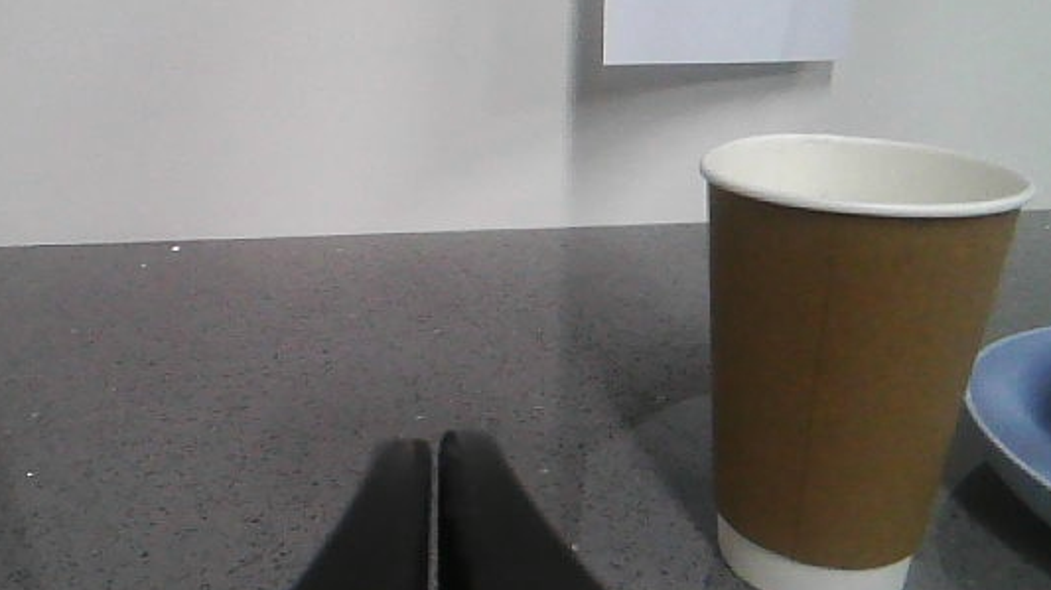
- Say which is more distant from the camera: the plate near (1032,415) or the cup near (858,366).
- the plate
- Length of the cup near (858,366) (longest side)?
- 14.9 centimeters
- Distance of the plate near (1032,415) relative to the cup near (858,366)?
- 18.4 centimeters
